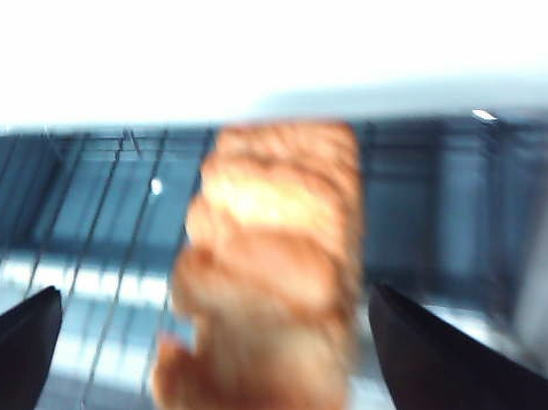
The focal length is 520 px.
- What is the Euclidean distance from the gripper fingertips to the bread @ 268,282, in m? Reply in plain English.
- Right now, the bread @ 268,282 is 0.022 m from the gripper tips.
